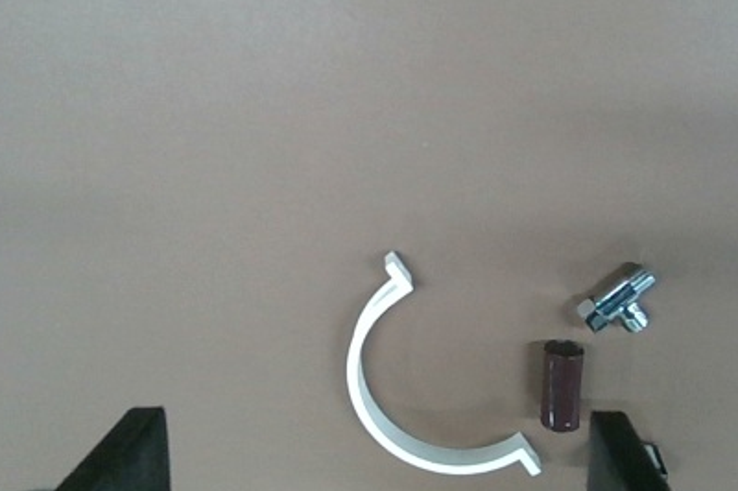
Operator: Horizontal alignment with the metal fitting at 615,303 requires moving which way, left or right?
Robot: Confirmed: right.
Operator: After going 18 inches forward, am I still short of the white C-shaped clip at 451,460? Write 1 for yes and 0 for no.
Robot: 0
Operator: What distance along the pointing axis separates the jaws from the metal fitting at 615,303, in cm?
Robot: 34.7 centimetres forward.
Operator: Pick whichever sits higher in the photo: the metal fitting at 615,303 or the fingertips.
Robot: In the photo, the metal fitting at 615,303 appears higher than the fingertips.
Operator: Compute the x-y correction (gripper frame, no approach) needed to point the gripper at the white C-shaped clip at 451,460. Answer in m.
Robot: Move the gripper 0.031 metres to the right and 0.184 metres down.
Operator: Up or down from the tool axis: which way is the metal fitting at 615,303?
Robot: For pointing at the metal fitting at 615,303, the required vertical shift in the gripper frame is down.
